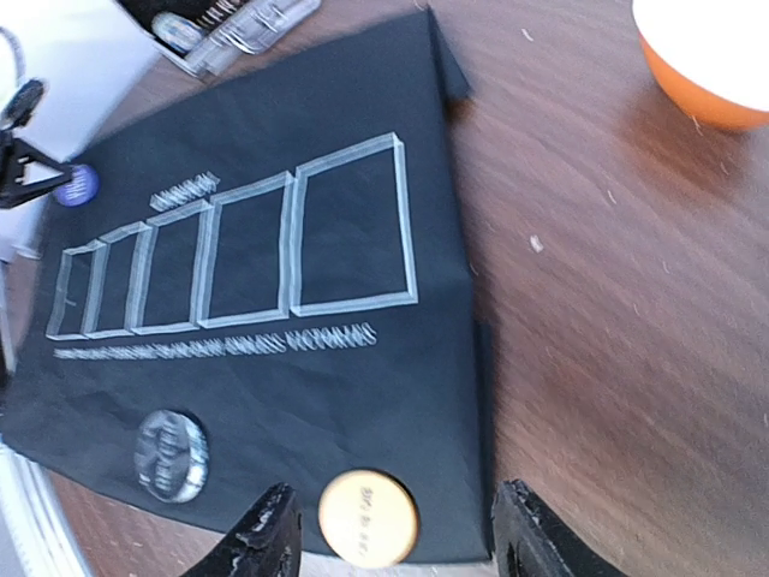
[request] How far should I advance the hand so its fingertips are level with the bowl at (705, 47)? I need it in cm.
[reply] 16.5 centimetres
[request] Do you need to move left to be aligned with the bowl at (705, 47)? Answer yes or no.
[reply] no
